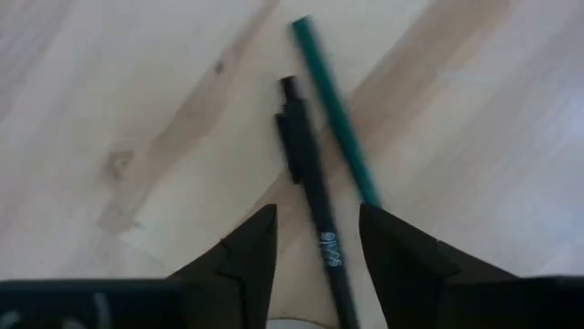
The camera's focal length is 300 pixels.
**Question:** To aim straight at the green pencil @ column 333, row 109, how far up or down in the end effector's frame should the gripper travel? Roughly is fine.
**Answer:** Shift 4 centimetres up to line up.

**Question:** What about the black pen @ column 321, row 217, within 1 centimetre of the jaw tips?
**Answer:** No

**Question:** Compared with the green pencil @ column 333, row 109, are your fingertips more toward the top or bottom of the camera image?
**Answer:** The fingertips are nearer the bottom of the camera image than the green pencil @ column 333, row 109.

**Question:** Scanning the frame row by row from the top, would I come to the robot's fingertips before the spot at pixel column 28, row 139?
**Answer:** No.

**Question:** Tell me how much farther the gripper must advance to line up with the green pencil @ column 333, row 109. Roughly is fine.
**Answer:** Roughly 3 centimetres ahead of the tips.

